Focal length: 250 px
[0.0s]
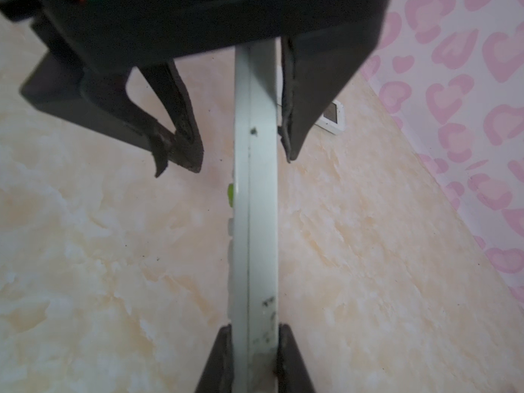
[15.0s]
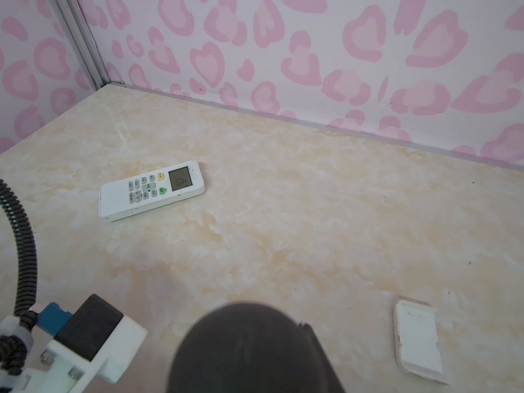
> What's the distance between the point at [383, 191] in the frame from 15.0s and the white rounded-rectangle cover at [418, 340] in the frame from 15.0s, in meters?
My estimate is 0.169 m.
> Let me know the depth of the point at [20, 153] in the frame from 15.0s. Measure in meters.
Roughly 0.395 m.
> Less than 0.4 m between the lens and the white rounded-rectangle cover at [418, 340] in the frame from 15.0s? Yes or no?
yes
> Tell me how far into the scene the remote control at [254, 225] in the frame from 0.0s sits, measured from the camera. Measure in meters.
Looks like 0.082 m.
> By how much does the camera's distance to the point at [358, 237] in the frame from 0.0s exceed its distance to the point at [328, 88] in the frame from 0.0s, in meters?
0.276 m farther.
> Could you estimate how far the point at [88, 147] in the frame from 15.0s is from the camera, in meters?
0.404 m.
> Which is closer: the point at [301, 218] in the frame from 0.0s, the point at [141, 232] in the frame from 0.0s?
It's the point at [141, 232] in the frame from 0.0s.
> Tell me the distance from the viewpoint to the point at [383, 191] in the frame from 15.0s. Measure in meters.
About 0.340 m from the camera.
